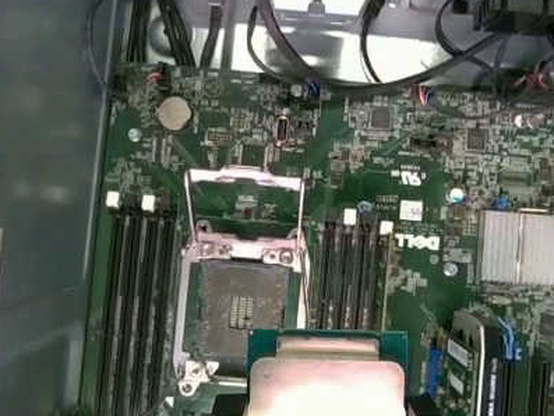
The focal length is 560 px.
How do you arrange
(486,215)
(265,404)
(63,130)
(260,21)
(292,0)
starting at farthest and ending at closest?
(260,21)
(486,215)
(63,130)
(292,0)
(265,404)

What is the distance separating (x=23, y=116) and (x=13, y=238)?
0.171 feet

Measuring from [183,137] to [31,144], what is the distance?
0.103 m

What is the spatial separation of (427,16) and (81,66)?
0.210 meters

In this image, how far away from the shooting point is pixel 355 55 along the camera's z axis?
13.55 inches

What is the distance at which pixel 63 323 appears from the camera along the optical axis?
12.13 inches

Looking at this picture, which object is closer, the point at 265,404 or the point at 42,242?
the point at 265,404

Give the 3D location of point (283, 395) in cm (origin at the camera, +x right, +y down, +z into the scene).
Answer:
(0.2, 4.9, 14.6)

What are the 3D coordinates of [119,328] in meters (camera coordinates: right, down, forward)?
(-0.092, 0.071, 0.330)

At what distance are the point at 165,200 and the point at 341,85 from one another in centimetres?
12.3

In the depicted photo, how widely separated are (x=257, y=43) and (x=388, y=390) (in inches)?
9.99

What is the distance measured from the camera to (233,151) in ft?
1.088

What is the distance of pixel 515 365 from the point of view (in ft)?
1.047

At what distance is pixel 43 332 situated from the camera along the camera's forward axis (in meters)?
0.283

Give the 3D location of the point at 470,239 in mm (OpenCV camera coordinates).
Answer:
(115, 18, 326)

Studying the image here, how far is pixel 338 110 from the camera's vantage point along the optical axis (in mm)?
330

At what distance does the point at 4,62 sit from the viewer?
0.208m

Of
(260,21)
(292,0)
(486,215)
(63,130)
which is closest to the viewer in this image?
(292,0)

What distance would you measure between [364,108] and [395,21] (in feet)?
0.208

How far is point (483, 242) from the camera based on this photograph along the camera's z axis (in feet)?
1.038

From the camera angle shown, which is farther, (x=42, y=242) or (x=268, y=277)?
(x=268, y=277)

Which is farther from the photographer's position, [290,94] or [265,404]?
[290,94]

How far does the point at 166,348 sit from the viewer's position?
331mm
